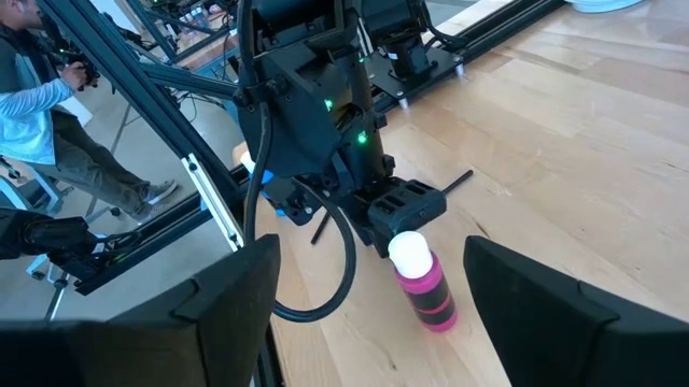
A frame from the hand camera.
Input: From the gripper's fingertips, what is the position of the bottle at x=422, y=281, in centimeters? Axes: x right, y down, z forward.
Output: (4.6, 4.5, 13.7)
